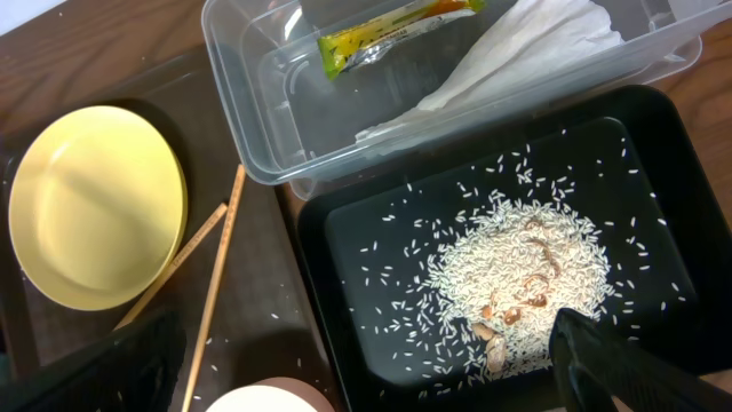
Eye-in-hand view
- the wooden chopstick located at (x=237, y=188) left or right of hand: left
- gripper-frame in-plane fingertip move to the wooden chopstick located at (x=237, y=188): left: 4.5 inches, down: 2.1 inches
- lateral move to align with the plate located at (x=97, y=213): left: 10.2 inches
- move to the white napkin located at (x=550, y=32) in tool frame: right: 5.5 inches, up: 2.9 inches, forward: 9.2 inches
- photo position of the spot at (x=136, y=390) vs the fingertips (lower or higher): lower
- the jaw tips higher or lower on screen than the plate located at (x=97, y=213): lower
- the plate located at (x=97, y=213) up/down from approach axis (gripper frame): down: 3.3 inches
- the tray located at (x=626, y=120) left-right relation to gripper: right
